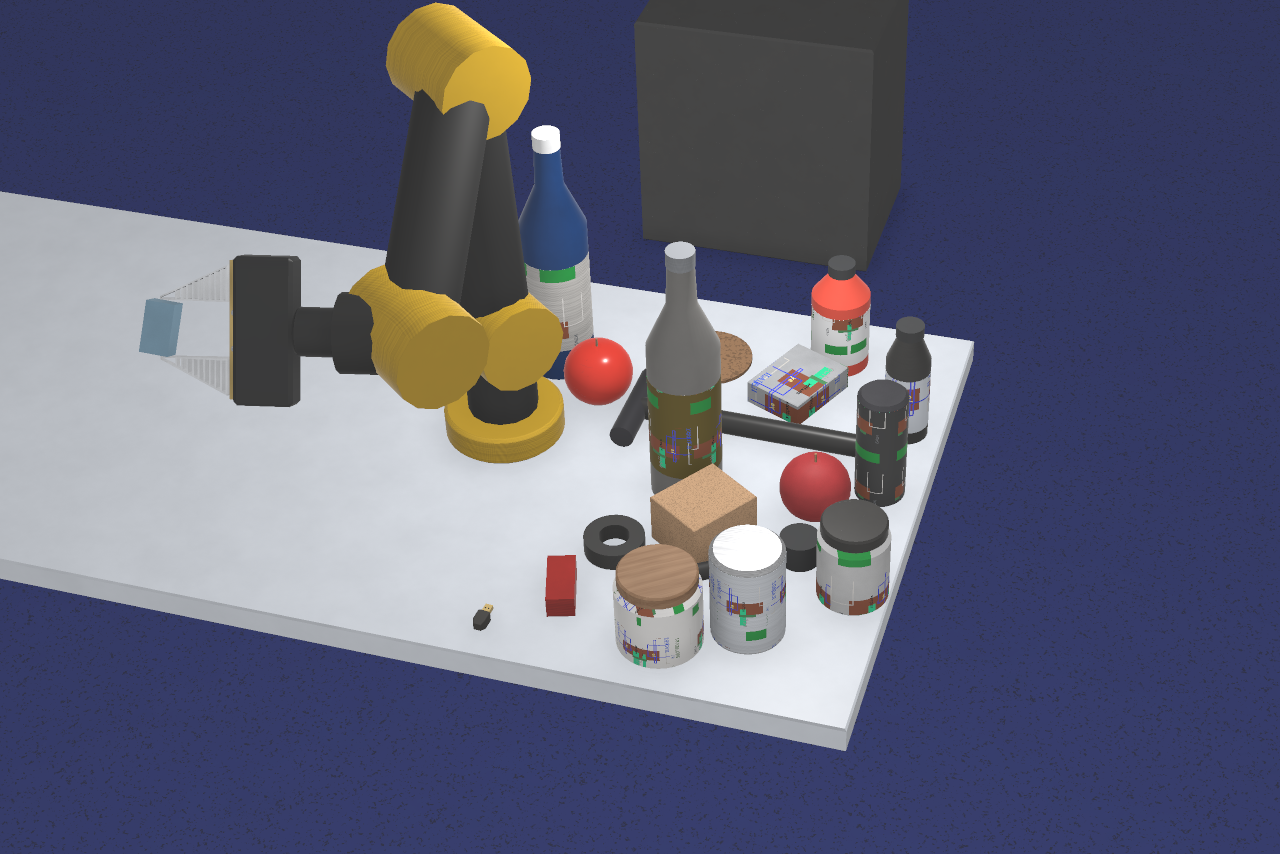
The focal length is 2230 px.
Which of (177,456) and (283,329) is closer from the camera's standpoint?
(283,329)

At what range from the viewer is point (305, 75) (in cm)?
464.1

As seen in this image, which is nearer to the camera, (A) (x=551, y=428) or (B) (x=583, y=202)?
(A) (x=551, y=428)

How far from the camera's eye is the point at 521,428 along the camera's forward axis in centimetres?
239.9

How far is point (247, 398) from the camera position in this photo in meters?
2.097

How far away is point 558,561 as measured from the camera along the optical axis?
224.9 cm

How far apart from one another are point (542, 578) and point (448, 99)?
0.496 meters

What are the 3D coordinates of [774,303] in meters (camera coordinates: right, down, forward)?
(0.238, -0.219, 3.956)

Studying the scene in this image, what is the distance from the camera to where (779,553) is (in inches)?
83.39

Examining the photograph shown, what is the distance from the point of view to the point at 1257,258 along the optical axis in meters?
4.009

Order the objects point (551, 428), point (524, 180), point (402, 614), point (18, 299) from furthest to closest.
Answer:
point (524, 180) → point (18, 299) → point (551, 428) → point (402, 614)

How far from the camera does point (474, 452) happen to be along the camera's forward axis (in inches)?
94.62

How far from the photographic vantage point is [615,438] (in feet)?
7.938

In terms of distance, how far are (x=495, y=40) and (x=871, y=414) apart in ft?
1.737

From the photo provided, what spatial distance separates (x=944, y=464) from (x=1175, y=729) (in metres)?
0.645

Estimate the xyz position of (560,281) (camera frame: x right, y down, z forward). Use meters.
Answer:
(-0.087, -0.159, 2.435)

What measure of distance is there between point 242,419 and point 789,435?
23.99 inches
